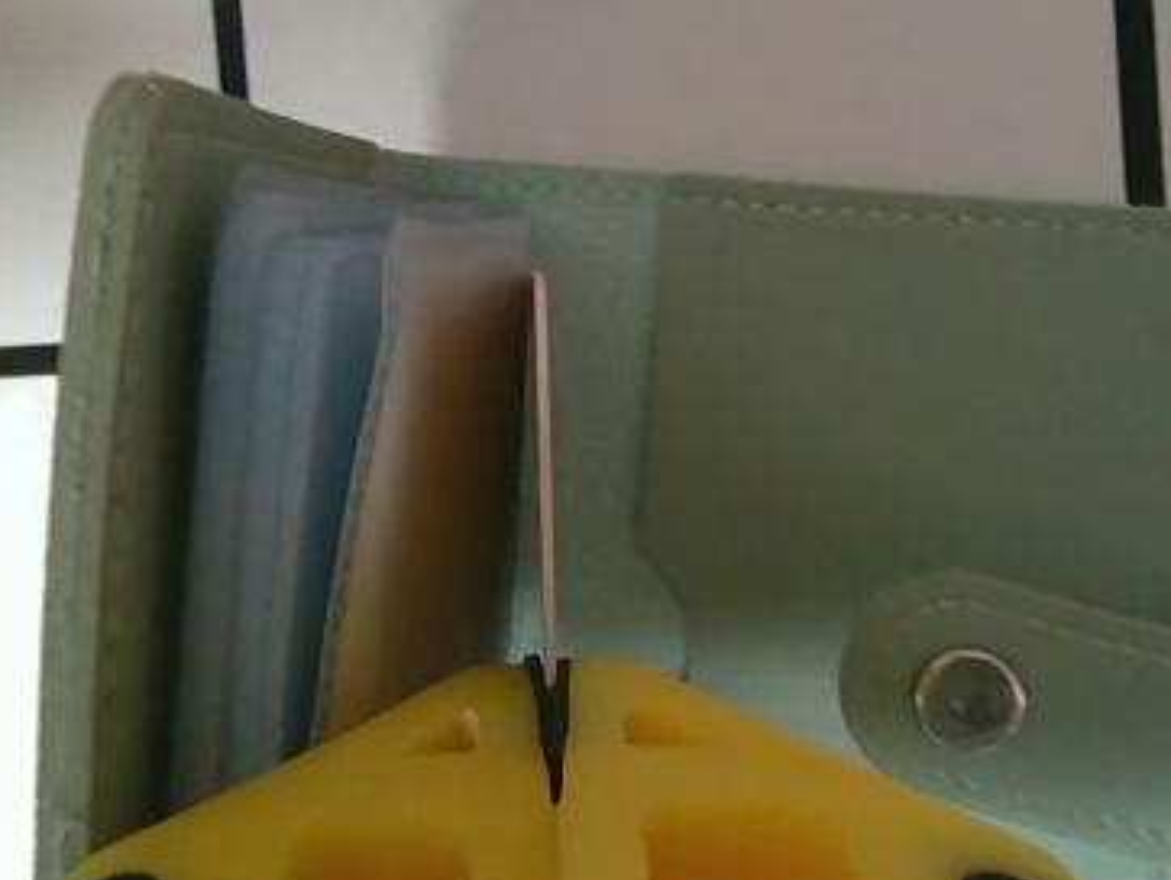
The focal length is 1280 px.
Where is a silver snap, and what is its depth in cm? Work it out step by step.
Position in the image: (972, 693)
Endpoints: (920, 723), (1018, 673)
Size in the image = sqrt((1018 - 920)^2 + (723 - 673)^2) = 110 px
Real size: about 1.0 cm
Depth = focal length * real size / size in the image = 1280 * 1.0 / 110 = 11.6 cm
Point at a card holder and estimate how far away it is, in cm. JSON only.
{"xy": [836, 402], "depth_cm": 12.7}
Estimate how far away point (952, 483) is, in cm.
12.5
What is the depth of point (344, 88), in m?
0.15
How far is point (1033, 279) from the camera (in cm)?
12.4
